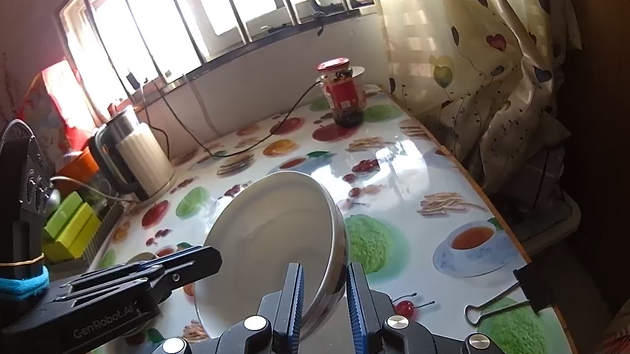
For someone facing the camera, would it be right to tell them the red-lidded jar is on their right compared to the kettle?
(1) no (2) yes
(1) no
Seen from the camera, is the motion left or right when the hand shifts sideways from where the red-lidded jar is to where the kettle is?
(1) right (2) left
(2) left
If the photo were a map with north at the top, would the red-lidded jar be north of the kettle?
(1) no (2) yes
(2) yes
